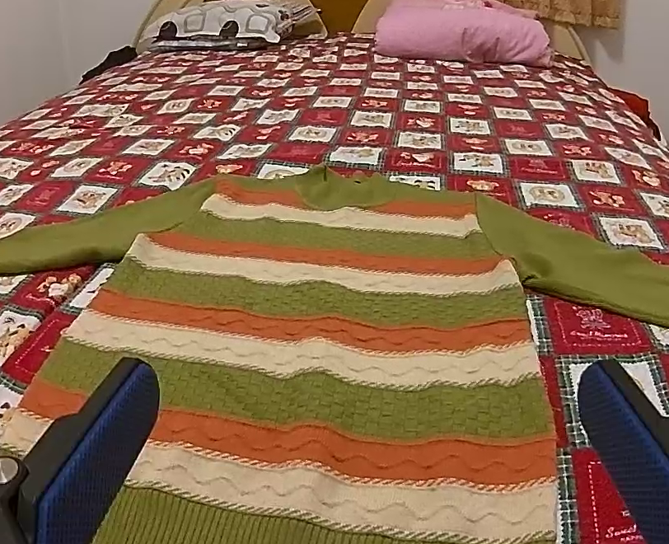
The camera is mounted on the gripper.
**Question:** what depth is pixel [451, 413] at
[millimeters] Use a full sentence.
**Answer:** The camera sees pixel [451, 413] at a depth of 348 millimeters.

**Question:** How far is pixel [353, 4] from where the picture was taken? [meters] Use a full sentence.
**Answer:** In this image, the depth of pixel [353, 4] is roughly 1.803 meters.

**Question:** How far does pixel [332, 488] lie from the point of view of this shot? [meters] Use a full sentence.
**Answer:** Pixel [332, 488] has a depth from the camera of 0.305 meters.

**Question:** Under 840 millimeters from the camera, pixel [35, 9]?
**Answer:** No.

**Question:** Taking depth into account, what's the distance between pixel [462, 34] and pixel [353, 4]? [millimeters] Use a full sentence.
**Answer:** The segment joining pixel [462, 34] and pixel [353, 4] has a length of 652 millimeters.

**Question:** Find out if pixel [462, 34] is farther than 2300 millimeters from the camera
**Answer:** No.

